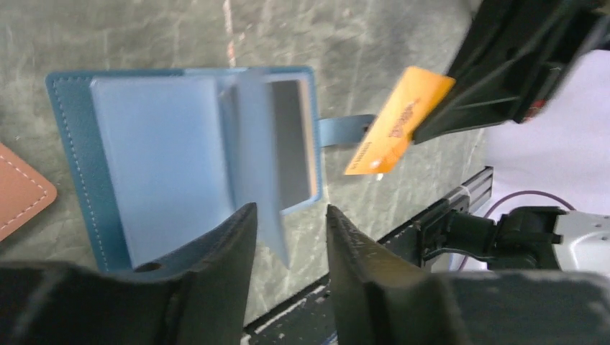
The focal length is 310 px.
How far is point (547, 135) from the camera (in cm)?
60.5
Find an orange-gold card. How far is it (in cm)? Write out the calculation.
Pixel: (422, 88)
Endpoints: (358, 174), (432, 73)
Size in pixels = √((432 - 358)² + (174 - 73)²) = 125 px
Physical size ≈ 8.5 cm
Distance = focal length · physical size / size in pixels = 310 · 8.5 / 125 = 21.1 cm
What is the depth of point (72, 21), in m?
0.128
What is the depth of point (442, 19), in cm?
39.5
